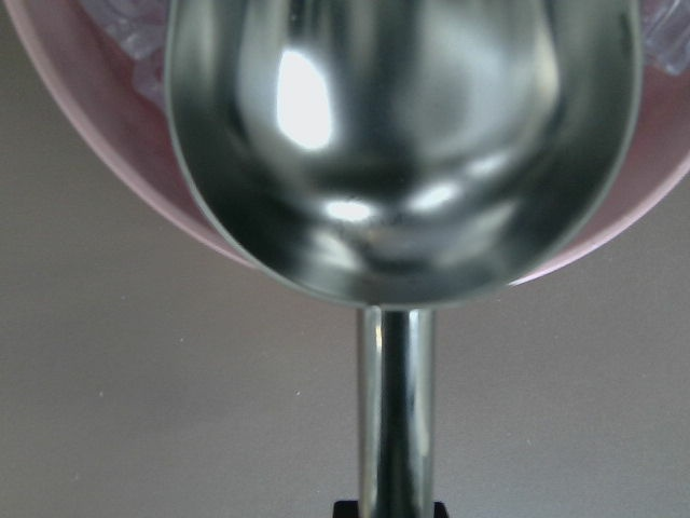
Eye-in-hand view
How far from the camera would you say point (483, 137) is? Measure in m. 0.108 m.
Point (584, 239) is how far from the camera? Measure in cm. 15.3 cm.
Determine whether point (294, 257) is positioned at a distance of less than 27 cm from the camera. Yes.
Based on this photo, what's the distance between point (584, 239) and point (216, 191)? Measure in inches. 4.4 in.
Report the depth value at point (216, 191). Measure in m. 0.113 m.
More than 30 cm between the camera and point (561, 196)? No.
